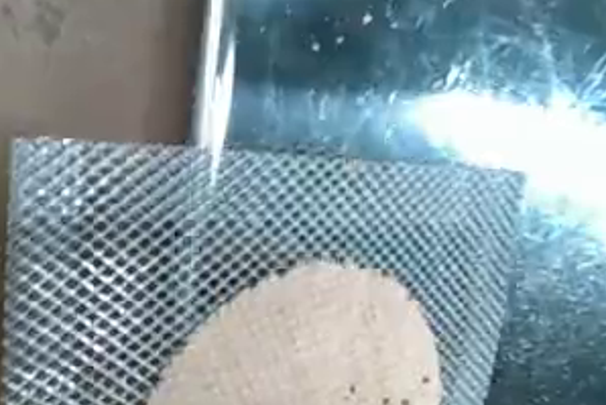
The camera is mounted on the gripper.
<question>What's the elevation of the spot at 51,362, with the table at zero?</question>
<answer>31 millimetres</answer>
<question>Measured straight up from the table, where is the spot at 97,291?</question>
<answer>29 millimetres</answer>
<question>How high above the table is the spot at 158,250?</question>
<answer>28 millimetres</answer>
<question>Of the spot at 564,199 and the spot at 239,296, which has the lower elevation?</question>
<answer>the spot at 564,199</answer>
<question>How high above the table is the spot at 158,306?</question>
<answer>29 millimetres</answer>
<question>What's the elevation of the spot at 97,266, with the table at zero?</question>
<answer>29 millimetres</answer>
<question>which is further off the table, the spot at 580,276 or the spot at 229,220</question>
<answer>the spot at 229,220</answer>
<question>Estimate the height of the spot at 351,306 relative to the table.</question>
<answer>26 millimetres</answer>
